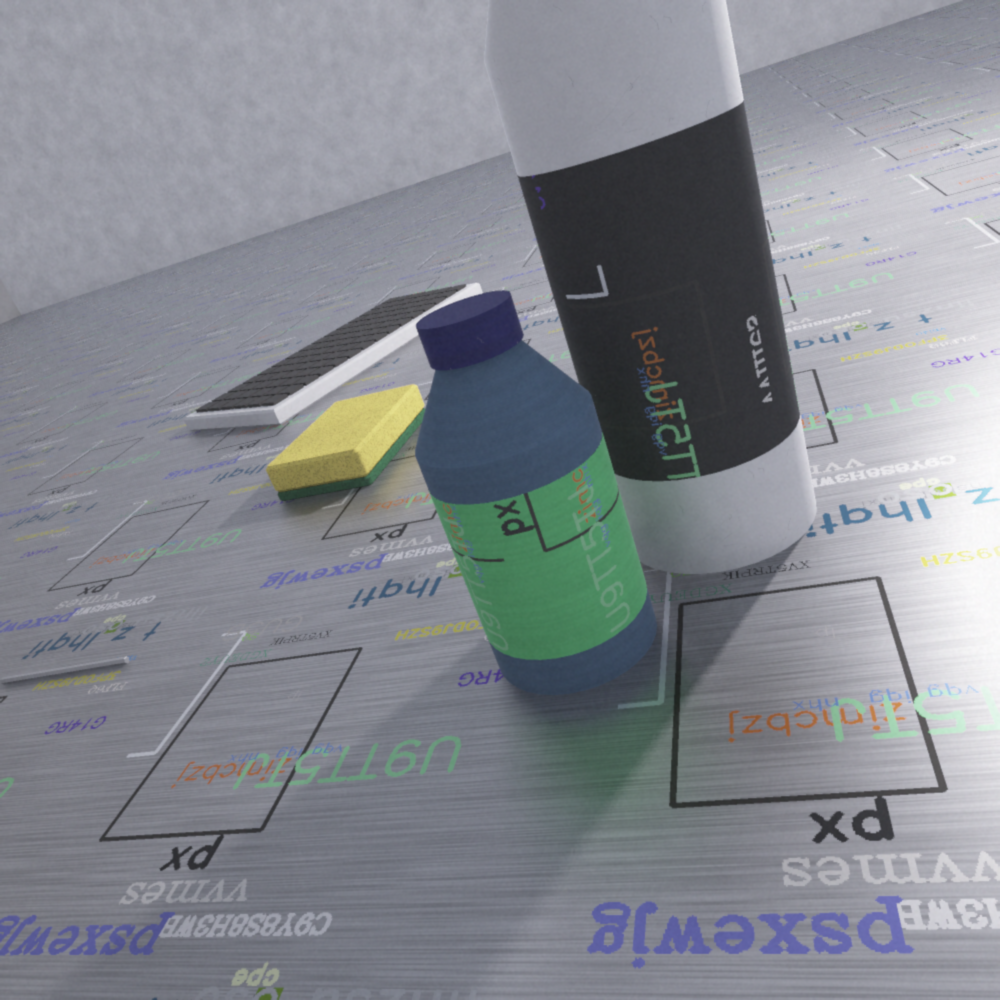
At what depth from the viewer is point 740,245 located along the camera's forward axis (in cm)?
26.7

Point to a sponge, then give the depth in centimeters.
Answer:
(348,444), 50.3 centimeters

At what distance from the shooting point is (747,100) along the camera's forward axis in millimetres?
1802

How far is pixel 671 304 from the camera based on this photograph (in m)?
0.267

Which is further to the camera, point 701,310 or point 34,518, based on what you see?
point 34,518

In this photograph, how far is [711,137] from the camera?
25.1 centimetres

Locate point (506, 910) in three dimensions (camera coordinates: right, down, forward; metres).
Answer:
(0.002, 0.103, 0.211)

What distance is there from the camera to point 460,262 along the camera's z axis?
3.668 feet

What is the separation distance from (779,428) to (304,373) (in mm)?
533

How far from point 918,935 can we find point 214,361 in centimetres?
101.2

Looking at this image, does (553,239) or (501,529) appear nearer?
(501,529)

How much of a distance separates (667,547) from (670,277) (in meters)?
0.101

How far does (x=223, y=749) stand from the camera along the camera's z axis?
12.24 inches

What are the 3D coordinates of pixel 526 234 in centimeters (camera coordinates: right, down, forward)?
(3.6, -36.1, 115.0)

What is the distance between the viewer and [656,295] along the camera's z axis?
26.6 centimetres

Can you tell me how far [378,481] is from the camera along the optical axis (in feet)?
1.649

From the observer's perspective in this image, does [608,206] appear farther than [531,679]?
No

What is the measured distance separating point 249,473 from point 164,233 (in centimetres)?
299.5
